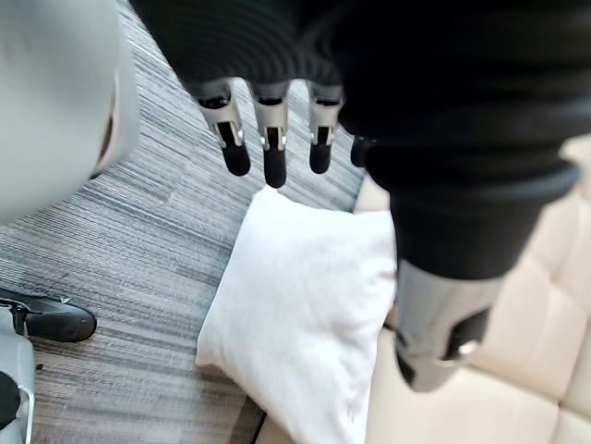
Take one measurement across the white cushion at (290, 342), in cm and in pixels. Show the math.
True span ≈ 32.8 cm
Edges: (275, 421), (317, 209)
Span in the image = √((317 - 275)² + (421 - 209)²) = 216 px
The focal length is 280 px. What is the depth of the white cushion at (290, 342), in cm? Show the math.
Distance = focal length × true span / span in the image = 280 × 32.8 / 216 = 42.5 cm
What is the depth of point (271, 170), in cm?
18.1
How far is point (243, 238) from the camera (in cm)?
56.3
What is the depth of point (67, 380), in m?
0.490
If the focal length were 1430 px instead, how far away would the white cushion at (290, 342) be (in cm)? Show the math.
Distance = focal length × true span / span in the image = 1430 × 32.8 / 216 = 217.1 cm
